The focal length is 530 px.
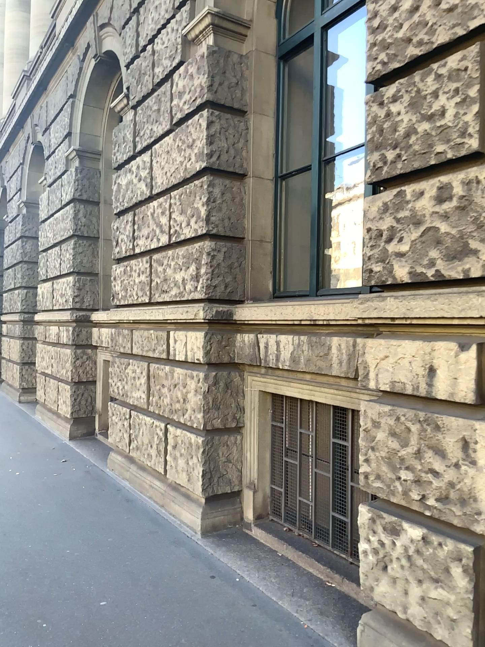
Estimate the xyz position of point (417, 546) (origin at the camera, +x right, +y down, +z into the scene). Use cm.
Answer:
(77, 101, 234)

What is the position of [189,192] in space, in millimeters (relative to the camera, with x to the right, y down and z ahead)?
(-438, -1046, 4484)

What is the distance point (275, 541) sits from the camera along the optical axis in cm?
382

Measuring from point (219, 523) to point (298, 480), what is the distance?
2.46ft

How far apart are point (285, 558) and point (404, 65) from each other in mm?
3053

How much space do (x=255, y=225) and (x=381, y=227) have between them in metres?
1.89

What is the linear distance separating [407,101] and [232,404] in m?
2.54

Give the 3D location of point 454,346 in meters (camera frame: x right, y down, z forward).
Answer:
(0.91, 0.13, 2.26)

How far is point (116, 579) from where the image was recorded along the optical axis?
337 centimetres

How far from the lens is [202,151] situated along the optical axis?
4.34m

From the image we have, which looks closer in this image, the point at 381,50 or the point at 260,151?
the point at 381,50

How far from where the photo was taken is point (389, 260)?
2533 millimetres

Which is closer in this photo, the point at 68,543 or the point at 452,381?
the point at 452,381

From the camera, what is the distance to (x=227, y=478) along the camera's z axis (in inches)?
165

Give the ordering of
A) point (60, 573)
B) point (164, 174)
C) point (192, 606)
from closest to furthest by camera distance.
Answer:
1. point (192, 606)
2. point (60, 573)
3. point (164, 174)

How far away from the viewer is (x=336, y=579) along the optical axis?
326 cm

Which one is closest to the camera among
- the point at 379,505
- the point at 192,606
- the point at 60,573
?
the point at 379,505

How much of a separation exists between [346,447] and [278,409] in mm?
757

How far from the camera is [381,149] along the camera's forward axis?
257cm

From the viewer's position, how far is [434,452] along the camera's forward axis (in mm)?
2285

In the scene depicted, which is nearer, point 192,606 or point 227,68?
point 192,606

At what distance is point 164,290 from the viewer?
470cm

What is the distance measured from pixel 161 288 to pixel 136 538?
205 centimetres
